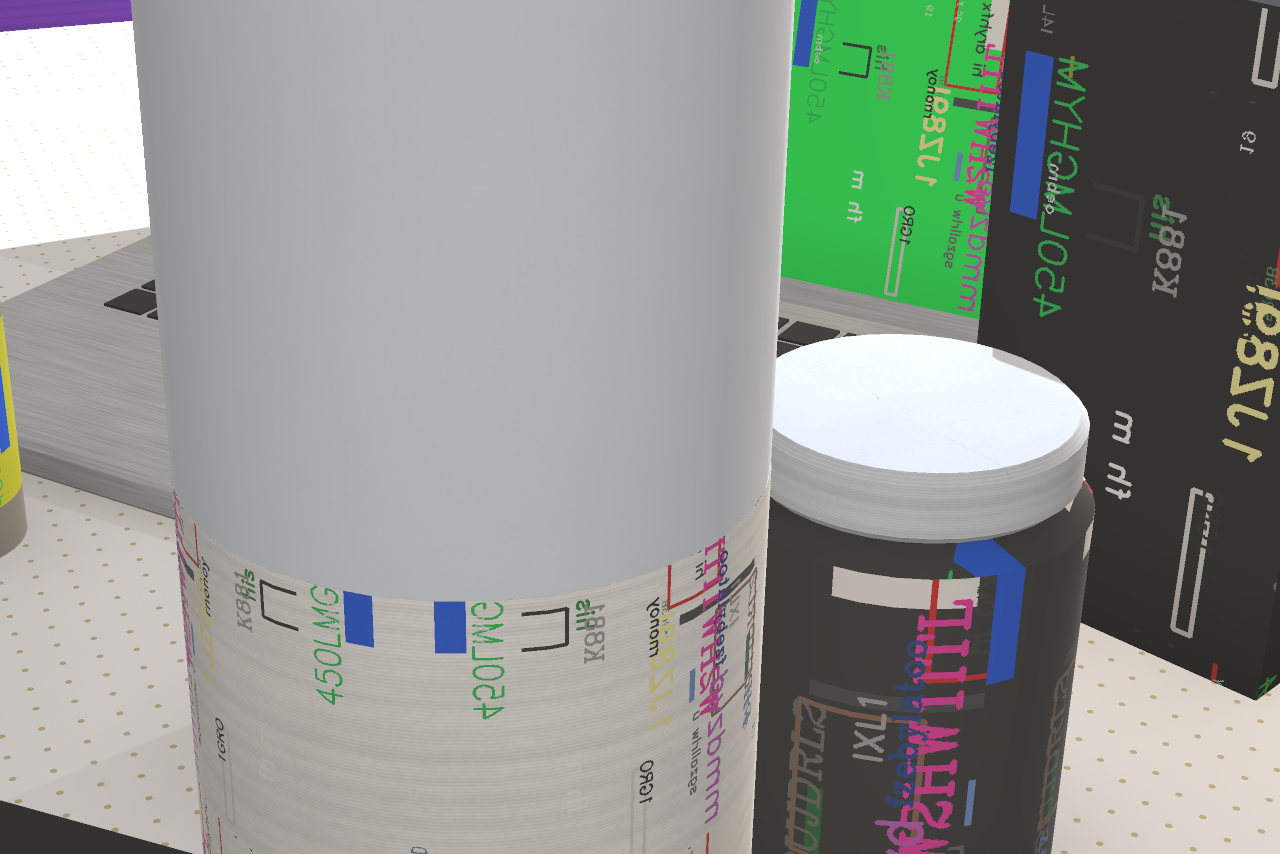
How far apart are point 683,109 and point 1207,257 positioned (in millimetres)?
286

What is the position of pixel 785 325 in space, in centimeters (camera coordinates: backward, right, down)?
(-72.6, 4.9, -3.4)

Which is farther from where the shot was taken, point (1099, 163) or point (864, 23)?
point (864, 23)

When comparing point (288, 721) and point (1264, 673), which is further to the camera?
point (1264, 673)

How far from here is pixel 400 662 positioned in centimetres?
28.2

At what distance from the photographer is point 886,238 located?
72.2 cm

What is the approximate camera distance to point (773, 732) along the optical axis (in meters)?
0.431

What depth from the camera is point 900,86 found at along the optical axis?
70.9cm

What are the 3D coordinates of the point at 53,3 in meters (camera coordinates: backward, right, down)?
(-1.081, -0.297, -0.214)

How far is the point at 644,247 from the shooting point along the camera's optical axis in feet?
0.865

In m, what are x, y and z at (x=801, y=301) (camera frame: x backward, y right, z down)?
(-0.742, 0.056, -0.044)

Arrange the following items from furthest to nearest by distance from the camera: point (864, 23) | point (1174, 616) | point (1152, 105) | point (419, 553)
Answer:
point (864, 23)
point (1174, 616)
point (1152, 105)
point (419, 553)

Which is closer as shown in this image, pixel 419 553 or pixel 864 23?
pixel 419 553

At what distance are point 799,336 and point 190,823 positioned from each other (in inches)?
11.84

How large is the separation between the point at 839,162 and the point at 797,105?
0.080 feet

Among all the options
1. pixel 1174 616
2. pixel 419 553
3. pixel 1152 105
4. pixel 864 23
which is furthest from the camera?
pixel 864 23

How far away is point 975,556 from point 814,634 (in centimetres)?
3.5

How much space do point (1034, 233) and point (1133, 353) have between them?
0.040 metres

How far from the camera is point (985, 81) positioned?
695 millimetres

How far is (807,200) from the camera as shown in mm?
733

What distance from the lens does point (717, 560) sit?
0.967ft

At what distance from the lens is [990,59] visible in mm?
693

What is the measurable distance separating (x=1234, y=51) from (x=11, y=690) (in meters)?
0.335
